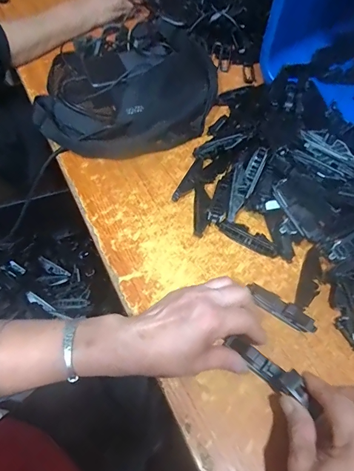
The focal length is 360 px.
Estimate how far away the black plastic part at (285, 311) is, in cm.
38.4
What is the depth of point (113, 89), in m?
0.50
